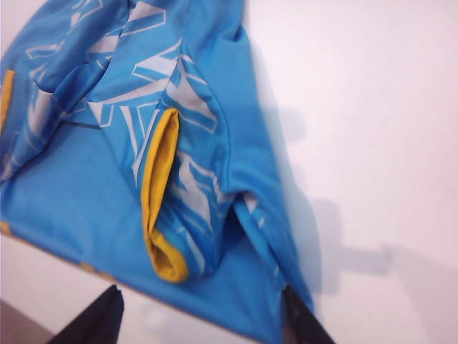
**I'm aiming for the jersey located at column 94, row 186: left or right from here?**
Left

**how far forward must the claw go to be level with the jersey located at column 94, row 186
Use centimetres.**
About 20.1 cm

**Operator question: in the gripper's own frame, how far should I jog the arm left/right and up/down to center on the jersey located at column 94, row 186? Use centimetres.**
Left 13.2 cm, then down 9.9 cm

